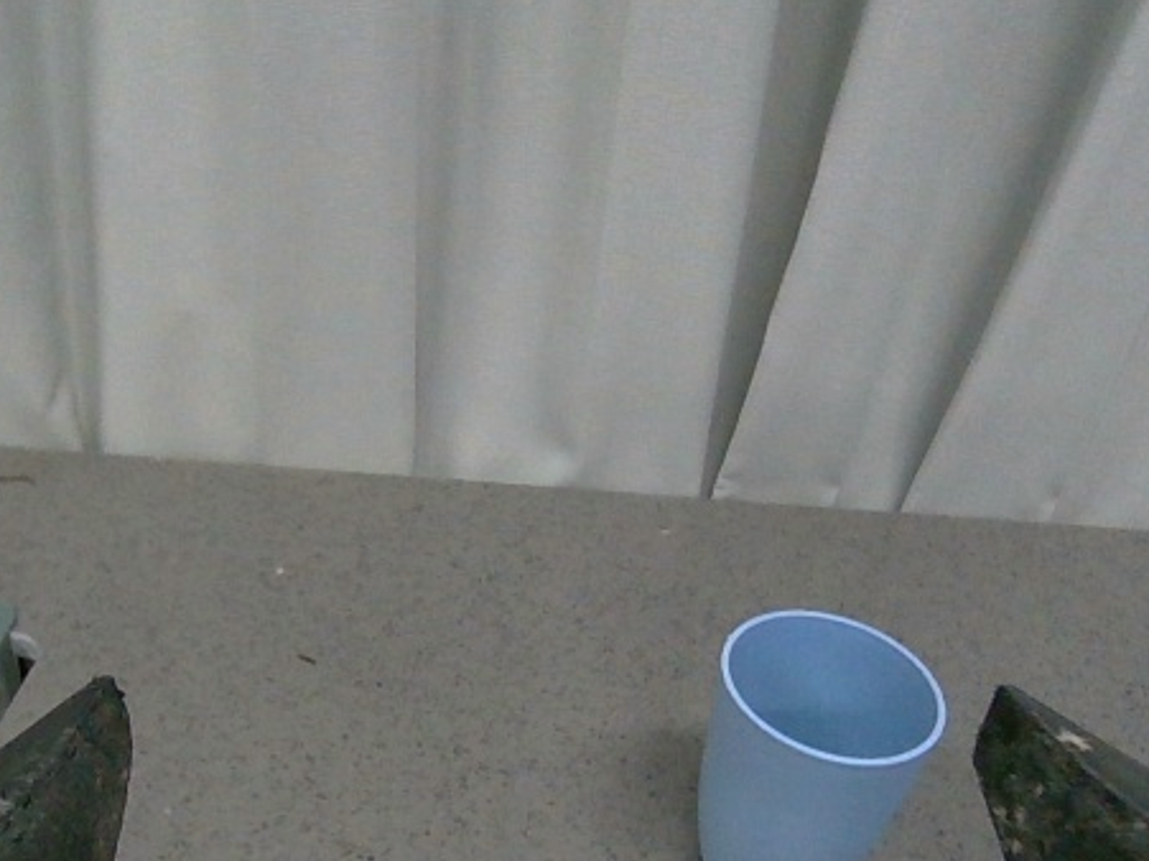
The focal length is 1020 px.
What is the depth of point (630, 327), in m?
0.602
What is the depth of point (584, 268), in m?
0.591
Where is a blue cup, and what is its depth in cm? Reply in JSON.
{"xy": [829, 711], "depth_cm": 41.3}
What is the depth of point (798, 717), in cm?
42.0
